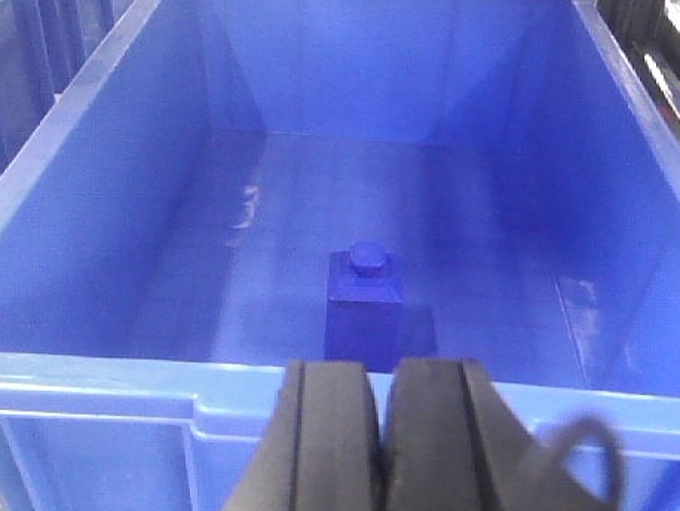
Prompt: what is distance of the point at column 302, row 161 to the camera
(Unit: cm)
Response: about 67.0 centimetres

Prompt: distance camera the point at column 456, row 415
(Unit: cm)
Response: about 9.8 centimetres

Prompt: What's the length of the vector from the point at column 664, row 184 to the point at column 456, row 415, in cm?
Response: about 33.9 centimetres

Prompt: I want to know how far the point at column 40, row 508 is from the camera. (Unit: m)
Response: about 0.323 metres

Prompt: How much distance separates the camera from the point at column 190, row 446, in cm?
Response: about 28.2 centimetres

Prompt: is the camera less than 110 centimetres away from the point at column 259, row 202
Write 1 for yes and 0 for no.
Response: 1

